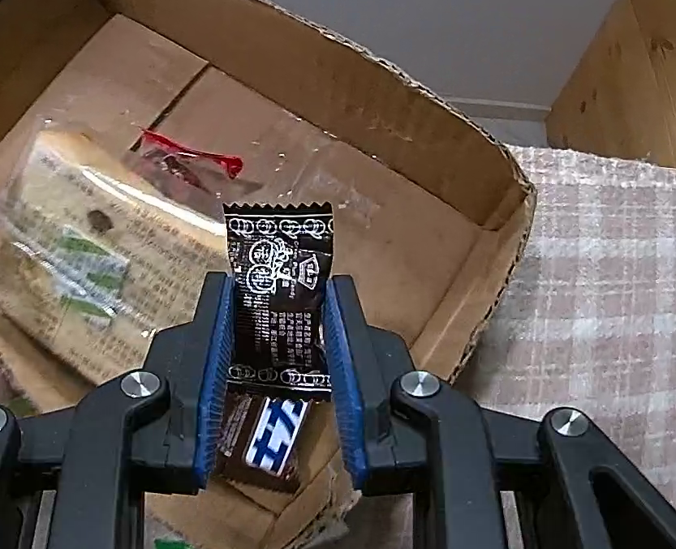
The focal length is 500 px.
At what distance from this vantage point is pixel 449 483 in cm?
6.6

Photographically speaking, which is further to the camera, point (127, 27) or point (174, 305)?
point (127, 27)

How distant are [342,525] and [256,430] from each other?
5.5 centimetres

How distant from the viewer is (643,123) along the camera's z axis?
57.3 cm

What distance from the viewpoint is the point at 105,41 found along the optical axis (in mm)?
238

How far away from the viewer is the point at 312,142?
0.23 meters

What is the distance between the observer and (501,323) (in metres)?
0.21

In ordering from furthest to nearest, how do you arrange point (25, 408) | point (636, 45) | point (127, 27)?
point (636, 45) → point (127, 27) → point (25, 408)

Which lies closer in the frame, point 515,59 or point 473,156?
point 473,156

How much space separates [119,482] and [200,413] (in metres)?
0.02

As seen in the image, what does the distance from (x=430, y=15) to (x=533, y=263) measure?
61.1 cm

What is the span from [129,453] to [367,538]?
16.4cm

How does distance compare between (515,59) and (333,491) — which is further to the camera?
(515,59)

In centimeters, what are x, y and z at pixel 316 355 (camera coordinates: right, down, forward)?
(-0.5, 2.1, 12.6)

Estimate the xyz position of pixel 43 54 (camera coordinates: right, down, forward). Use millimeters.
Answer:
(-163, -116, 222)

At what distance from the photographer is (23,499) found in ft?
0.22

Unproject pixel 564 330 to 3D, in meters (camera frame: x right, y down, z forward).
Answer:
(0.104, 0.030, 0.214)

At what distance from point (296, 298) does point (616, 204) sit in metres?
0.18

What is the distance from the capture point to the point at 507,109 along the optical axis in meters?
0.93

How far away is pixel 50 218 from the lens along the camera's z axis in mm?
162

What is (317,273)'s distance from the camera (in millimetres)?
122

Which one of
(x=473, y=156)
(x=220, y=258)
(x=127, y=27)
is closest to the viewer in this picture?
(x=220, y=258)

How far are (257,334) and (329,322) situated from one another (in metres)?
0.02
